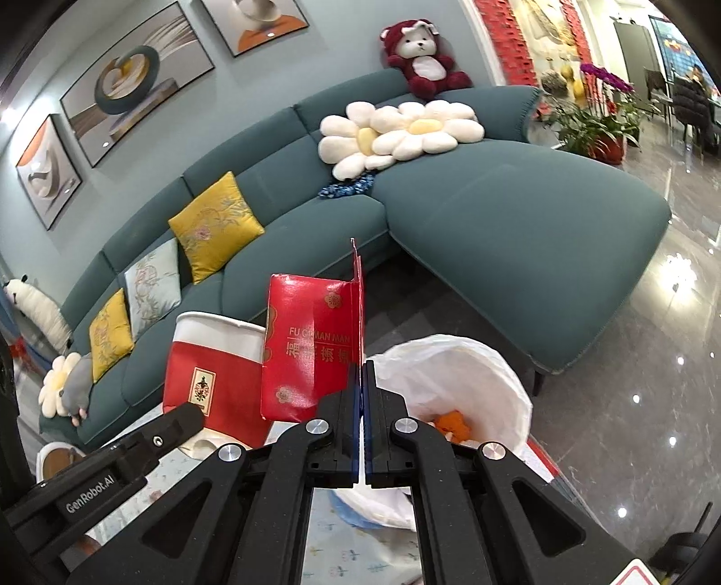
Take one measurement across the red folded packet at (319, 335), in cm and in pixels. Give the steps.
Physical size ≈ 4.9 cm
Edges: (266, 333), (357, 337)
Apparent size = √((357 − 266)² + (337 − 333)²) = 91 px
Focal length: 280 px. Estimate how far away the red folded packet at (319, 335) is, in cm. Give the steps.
Depth = focal length × physical size ÷ apparent size = 280 × 4.9 ÷ 91 = 15.1 cm
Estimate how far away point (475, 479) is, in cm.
6.5
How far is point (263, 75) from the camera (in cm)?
113.3
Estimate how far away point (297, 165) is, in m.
1.289
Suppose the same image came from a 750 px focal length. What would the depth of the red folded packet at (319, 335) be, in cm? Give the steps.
Depth = focal length × physical size ÷ apparent size = 750 × 4.9 ÷ 91 = 40.4 cm
